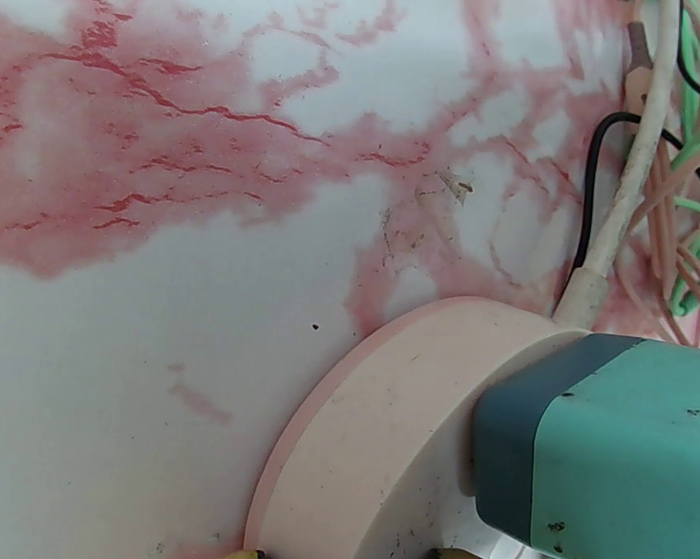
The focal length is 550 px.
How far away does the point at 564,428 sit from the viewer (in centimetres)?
6.9

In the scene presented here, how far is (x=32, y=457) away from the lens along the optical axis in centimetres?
7.0

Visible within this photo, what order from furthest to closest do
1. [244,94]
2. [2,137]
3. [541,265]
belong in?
[541,265], [244,94], [2,137]

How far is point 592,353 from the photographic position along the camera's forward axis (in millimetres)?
88

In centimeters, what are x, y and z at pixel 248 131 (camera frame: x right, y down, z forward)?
(-1.6, -2.4, 8.3)

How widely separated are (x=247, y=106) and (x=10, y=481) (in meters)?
0.070

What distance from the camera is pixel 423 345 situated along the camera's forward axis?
9.4cm

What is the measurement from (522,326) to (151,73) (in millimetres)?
76

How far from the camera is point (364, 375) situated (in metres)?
0.094

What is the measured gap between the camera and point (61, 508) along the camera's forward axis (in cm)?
7.3

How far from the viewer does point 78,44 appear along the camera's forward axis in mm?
64

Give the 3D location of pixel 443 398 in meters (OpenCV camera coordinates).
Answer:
(0.014, 0.018, 0.082)

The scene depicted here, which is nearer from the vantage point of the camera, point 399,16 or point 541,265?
point 399,16

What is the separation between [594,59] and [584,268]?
64 mm

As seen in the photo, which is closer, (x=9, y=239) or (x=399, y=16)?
(x=9, y=239)

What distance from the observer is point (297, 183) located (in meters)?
0.091

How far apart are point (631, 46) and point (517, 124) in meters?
0.079

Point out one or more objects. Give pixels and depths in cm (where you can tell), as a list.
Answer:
- teal plug (632,456): 6.1 cm
- white cord (637,148)
- pink-marbled desk (124,214): 7.4 cm
- round pink socket (375,456): 8.0 cm
